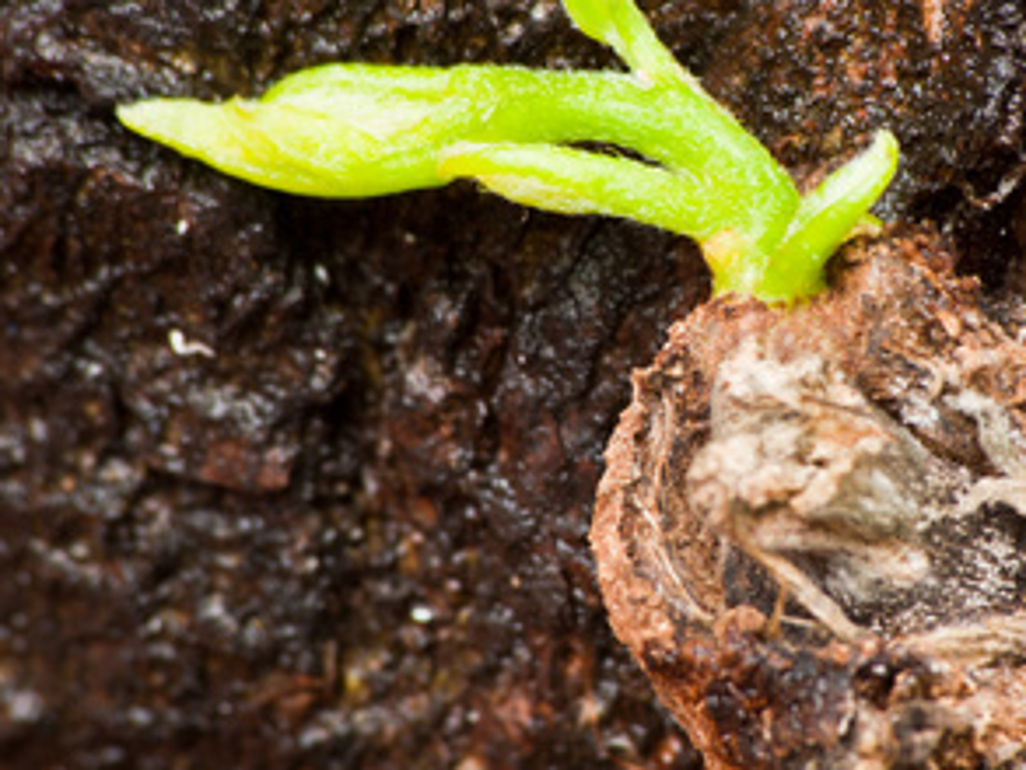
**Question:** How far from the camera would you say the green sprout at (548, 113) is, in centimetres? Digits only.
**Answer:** 5.7

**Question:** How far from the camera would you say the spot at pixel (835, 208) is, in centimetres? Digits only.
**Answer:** 5.3

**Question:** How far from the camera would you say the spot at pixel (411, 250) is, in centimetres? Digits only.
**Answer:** 6.4

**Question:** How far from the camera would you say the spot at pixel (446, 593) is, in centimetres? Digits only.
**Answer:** 6.7

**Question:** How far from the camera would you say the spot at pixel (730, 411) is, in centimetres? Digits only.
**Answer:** 5.2

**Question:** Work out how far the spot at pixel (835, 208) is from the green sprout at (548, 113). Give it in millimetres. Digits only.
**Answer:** 11

